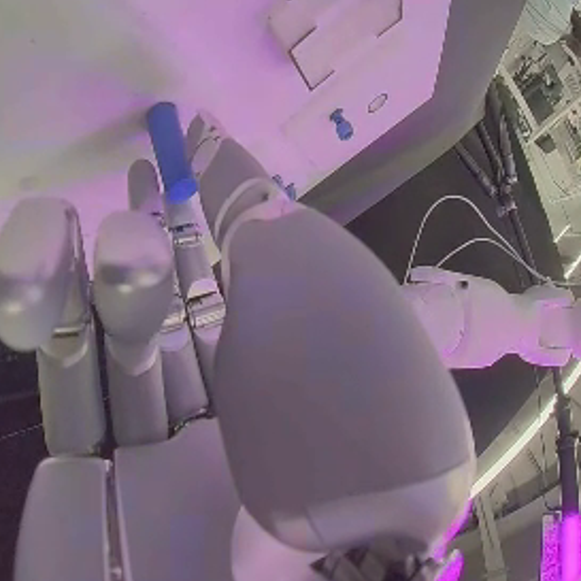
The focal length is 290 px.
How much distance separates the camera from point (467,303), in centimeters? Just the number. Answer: 36.2
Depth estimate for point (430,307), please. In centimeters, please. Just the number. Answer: 32.1
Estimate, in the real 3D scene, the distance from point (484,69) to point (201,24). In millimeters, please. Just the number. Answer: 415
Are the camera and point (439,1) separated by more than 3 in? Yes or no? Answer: Yes.
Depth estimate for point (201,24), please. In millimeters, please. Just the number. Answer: 99
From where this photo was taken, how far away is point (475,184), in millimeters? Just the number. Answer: 669
